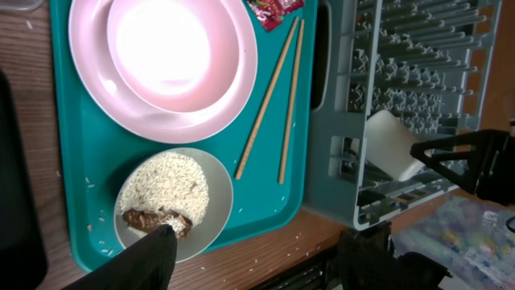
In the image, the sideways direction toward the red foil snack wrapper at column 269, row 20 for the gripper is right.
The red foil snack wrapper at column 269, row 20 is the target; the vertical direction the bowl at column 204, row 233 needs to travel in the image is up.
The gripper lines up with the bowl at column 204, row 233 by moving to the left.
